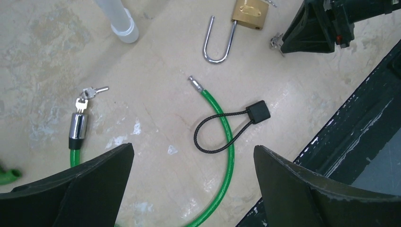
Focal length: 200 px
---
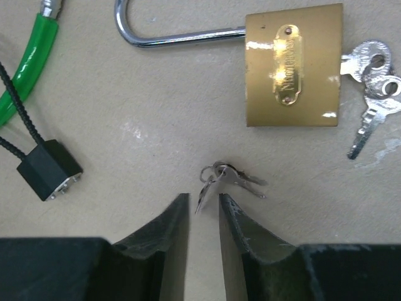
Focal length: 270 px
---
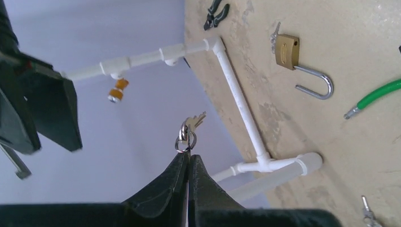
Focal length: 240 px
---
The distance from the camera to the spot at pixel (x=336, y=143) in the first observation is 379 mm.
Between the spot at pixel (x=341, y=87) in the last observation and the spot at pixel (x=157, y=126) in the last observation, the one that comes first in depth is the spot at pixel (x=341, y=87) in the last observation.
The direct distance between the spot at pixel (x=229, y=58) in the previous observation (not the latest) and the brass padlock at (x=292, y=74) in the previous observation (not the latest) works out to 40 mm.
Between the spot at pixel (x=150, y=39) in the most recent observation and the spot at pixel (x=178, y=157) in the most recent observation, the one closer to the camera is the spot at pixel (x=178, y=157) in the most recent observation.
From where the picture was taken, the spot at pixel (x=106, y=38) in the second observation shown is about 178 mm away.
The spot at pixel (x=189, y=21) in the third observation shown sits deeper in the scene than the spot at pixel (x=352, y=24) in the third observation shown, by 544 mm.
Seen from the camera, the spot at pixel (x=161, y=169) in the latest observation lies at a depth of 804 mm.
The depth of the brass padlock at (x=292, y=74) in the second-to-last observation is 131 mm.
